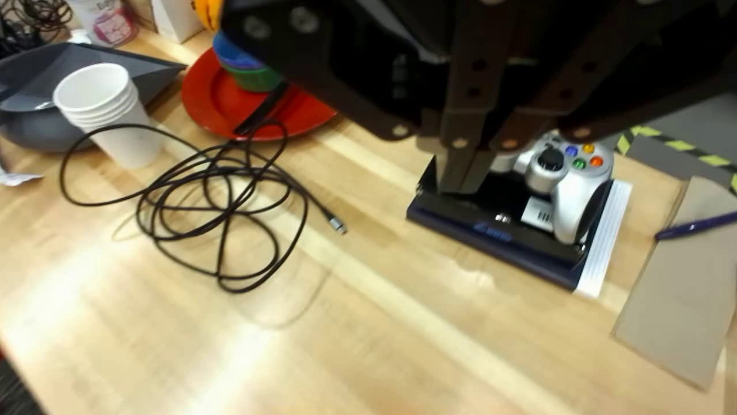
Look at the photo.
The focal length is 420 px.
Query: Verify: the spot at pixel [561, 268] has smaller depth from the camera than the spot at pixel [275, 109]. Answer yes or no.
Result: Yes.
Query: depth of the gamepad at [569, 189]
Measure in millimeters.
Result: ~337 mm.
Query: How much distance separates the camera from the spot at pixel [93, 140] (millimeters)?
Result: ~458 mm.
